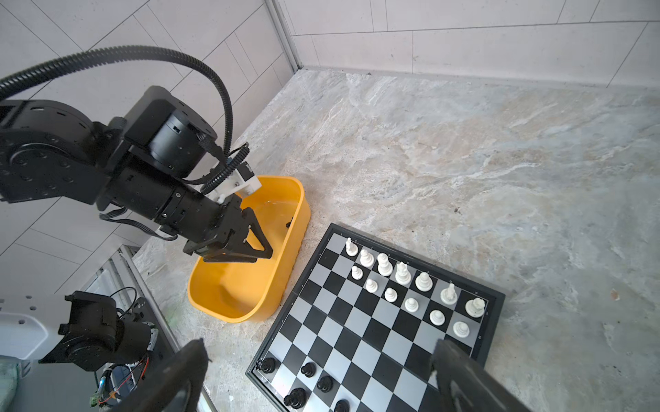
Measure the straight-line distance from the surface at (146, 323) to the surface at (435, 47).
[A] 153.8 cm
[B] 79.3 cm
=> [B]
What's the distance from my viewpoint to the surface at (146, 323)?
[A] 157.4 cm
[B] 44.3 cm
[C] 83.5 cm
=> [B]
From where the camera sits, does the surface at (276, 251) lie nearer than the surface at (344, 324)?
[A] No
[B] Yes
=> [A]
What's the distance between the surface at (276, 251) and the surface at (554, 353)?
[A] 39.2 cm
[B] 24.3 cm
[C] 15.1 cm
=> [A]
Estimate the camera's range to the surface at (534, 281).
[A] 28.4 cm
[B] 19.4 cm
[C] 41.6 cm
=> [A]
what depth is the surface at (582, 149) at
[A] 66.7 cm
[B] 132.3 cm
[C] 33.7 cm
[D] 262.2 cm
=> [C]
